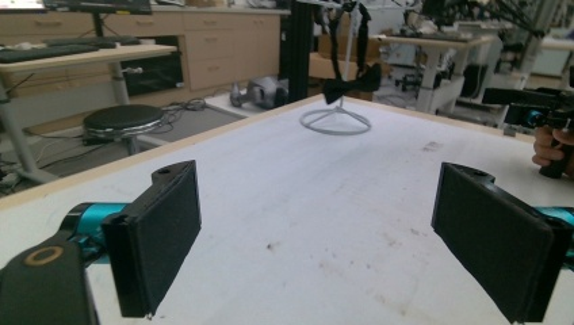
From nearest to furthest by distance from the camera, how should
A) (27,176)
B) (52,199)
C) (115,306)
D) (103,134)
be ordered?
1. (115,306)
2. (52,199)
3. (103,134)
4. (27,176)

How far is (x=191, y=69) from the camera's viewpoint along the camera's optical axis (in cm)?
274.0

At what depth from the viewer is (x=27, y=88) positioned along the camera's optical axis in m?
1.71

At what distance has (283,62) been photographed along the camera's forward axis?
365.5 centimetres

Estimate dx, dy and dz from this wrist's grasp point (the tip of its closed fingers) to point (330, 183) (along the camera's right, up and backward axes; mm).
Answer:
(46, -21, -258)

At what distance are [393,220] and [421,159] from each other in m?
0.18

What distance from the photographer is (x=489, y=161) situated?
1.450 feet

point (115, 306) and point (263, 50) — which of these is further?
point (263, 50)

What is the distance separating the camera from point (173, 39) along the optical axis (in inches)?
99.63

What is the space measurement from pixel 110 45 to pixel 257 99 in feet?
4.14

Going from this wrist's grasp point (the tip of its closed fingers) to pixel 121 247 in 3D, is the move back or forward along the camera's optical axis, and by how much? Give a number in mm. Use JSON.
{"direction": "back", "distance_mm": 52}

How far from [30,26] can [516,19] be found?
113.45 inches

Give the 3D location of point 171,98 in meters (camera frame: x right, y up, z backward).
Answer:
(-1.046, 0.577, -2.671)

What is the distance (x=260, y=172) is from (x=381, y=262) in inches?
7.63

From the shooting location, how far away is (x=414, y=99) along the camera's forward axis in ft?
10.86

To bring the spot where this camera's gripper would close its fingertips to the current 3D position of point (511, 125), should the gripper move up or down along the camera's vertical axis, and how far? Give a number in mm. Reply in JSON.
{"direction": "up", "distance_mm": 52}

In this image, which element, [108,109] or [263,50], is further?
[263,50]

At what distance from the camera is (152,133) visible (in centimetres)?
215.1

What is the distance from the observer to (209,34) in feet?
9.11

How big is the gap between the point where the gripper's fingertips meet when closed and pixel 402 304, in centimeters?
16.5

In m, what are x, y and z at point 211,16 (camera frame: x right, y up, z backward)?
(-0.697, 1.363, -2.750)

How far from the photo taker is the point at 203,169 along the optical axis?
0.39 m

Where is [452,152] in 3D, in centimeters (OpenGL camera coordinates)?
(26.8, 1.4, -46.8)

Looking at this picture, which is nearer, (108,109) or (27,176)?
(108,109)

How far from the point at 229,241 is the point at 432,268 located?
7.10 inches

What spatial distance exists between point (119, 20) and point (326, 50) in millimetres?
1618

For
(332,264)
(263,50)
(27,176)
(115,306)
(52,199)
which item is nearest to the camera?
(115,306)
